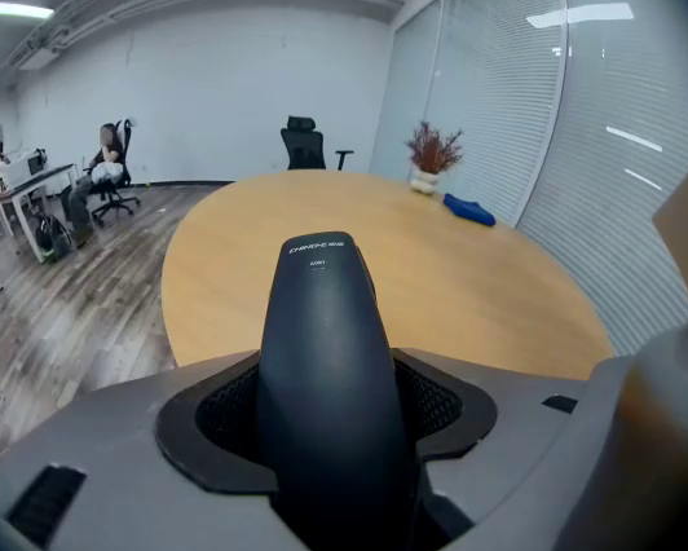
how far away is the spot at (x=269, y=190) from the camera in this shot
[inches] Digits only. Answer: 15.6
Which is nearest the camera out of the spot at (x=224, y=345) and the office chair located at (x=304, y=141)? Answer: spot at (x=224, y=345)
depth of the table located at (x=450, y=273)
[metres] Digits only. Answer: 0.257
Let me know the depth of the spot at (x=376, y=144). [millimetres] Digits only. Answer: 2100
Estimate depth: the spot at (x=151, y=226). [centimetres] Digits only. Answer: 128.6
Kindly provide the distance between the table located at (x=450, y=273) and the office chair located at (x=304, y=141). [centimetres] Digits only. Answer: 217.2
